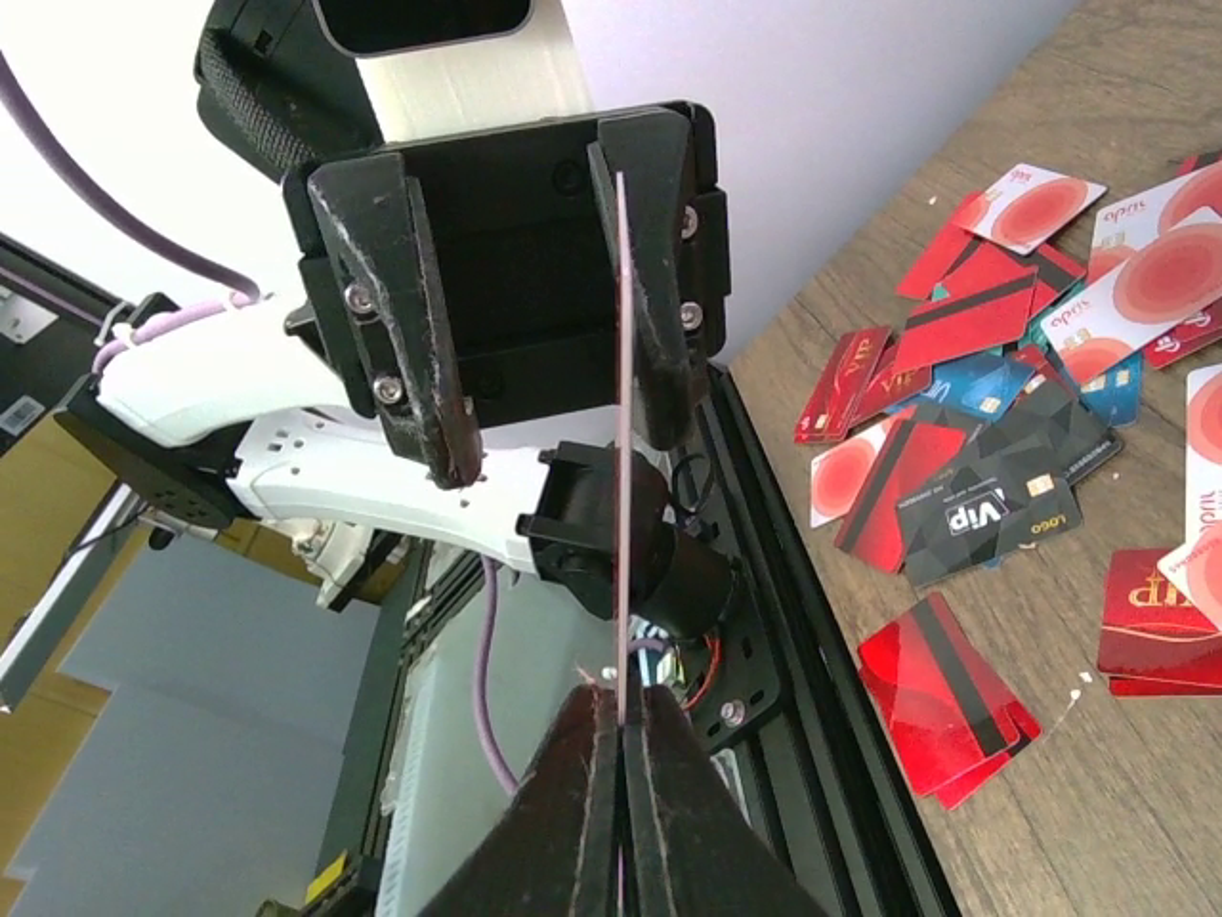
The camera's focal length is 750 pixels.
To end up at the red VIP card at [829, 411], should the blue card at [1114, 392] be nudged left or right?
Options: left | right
left
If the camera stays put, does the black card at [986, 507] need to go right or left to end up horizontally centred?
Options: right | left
left
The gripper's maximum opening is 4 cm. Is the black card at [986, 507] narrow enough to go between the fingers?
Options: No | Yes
No
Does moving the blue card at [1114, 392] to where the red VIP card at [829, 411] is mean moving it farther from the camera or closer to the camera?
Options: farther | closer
farther
